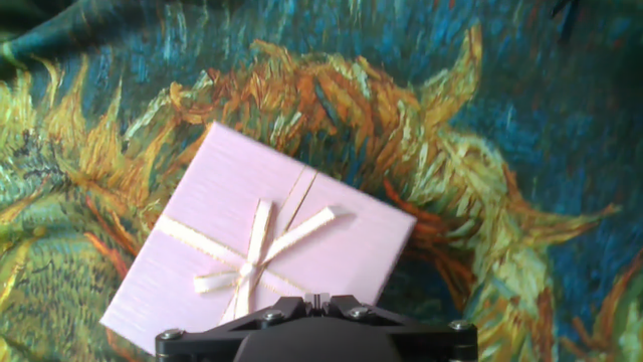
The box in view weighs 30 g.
Could you estimate how far the spot at pixel 563,173 is from the camera? (in centimeters) Tell me briefly.
33.4 cm, roughly.
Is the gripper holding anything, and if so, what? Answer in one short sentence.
The gripper doesn't appear to be holding anything.
Let me know the depth of the small bow near 247,270. (in centimeters) Answer in a sentence.
It's 29.6 cm away.
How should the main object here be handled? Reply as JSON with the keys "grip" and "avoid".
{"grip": "hold gently by opposite sides of the box", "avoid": "squeezing hard or pulling on the ribbon"}
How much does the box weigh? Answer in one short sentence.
The box weighs 30 g.
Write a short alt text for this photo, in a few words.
Pink gift box on colourful swirling fabric
I'd like to know the distance between the spot at pixel 129,294 and the small bow near 247,270. (in centimeters) Tell me briefly.
roughly 7.4 cm
